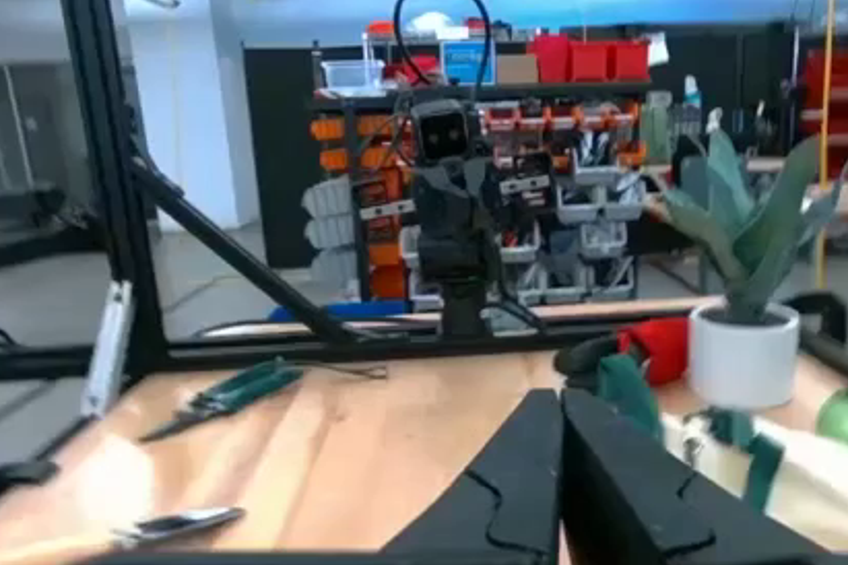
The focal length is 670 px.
Is the wooden tool handle @ column 34, row 561 beyond where the jaws end up after a 16 inches advance along their pointing direction? -> No.
Sideways move to line up with the wooden tool handle @ column 34, row 561, please. -> 11.7 inches left.
As the gripper's camera sees it, which way, up or down, to aim at the wooden tool handle @ column 34, row 561? -> Down.
